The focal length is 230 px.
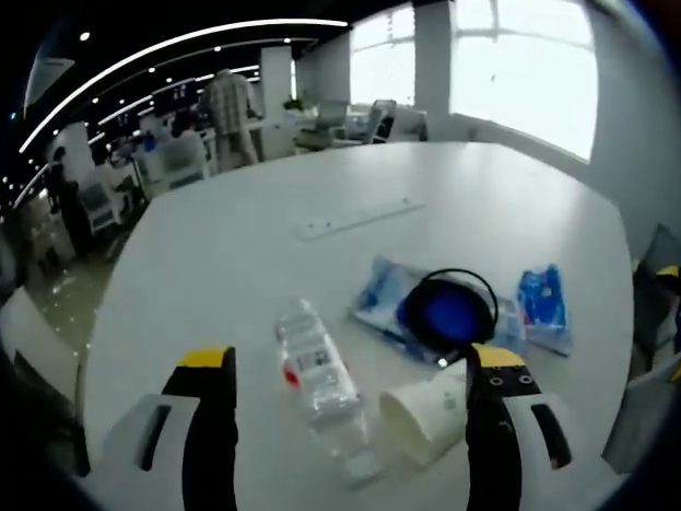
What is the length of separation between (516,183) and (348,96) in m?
4.394

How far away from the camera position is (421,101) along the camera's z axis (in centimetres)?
247.2

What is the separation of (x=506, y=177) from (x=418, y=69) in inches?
106.34

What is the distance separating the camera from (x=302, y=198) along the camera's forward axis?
534mm

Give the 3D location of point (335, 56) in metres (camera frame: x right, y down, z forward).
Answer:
(-0.172, -4.240, 3.598)

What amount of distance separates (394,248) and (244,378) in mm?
285

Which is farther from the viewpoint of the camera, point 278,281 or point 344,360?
point 278,281

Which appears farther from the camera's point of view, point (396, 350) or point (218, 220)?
point (218, 220)

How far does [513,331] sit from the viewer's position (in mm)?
200

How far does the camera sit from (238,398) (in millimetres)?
184

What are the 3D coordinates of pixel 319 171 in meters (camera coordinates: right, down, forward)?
(-0.067, -0.266, 0.699)

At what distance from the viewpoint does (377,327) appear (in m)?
0.240

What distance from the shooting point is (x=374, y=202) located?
50.0 cm

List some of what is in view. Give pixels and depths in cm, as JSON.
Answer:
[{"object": "paper cup", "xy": [426, 419], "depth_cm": 11.5}]

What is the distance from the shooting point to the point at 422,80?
2.280 metres

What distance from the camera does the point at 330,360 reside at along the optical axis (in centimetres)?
16.7

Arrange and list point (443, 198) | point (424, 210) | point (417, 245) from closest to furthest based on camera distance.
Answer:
1. point (417, 245)
2. point (424, 210)
3. point (443, 198)

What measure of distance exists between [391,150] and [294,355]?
96.8 centimetres
